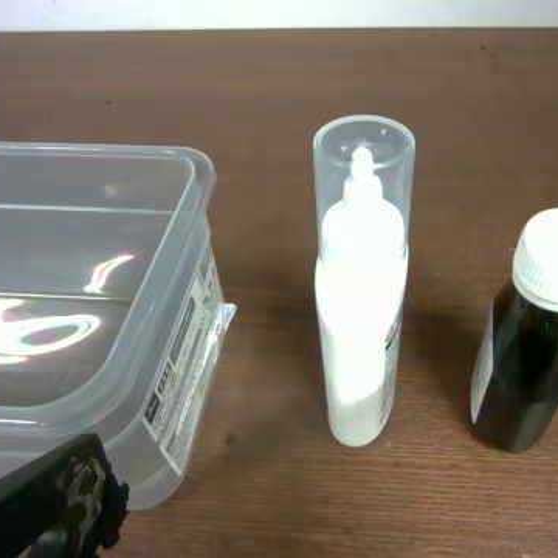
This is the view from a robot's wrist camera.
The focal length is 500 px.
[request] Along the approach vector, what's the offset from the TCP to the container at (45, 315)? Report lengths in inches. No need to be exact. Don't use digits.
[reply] Seven inches
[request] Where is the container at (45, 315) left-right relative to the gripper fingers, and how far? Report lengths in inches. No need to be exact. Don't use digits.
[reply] Left by seven inches
